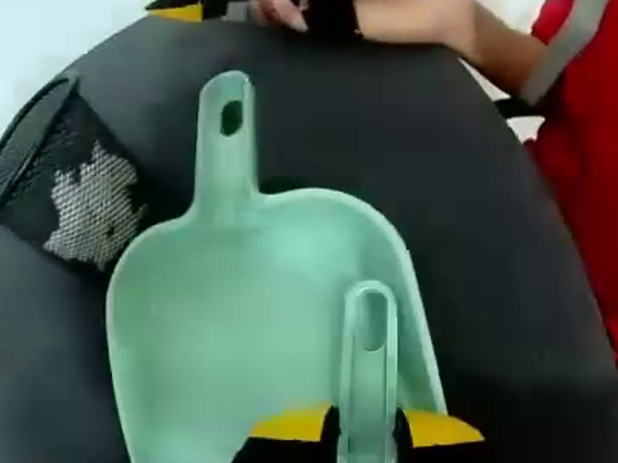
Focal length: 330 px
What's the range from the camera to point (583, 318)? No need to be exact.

Point (583, 318) sits about 115 millimetres away.

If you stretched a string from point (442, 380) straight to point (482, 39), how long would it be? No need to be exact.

I get 271 millimetres.

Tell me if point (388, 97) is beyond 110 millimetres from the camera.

Yes.

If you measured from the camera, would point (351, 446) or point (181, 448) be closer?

Point (351, 446) is closest.

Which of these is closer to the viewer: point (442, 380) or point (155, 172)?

Point (442, 380).

